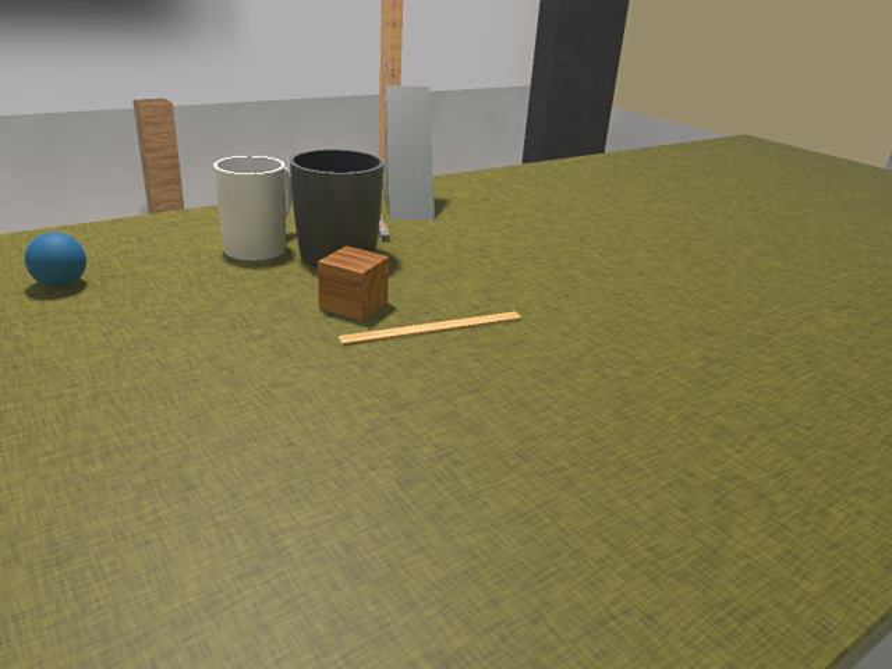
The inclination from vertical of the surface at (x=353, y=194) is 2 degrees.
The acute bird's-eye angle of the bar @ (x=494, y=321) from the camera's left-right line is 23 degrees.
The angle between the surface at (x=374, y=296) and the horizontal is 90 degrees.
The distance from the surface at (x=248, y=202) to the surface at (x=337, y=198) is 10 cm.
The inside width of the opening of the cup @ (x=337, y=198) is 9 cm.
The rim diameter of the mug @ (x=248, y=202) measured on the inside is 7 cm.
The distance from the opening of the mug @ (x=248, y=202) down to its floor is 9 cm.
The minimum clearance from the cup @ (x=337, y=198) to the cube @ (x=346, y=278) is 5 cm.
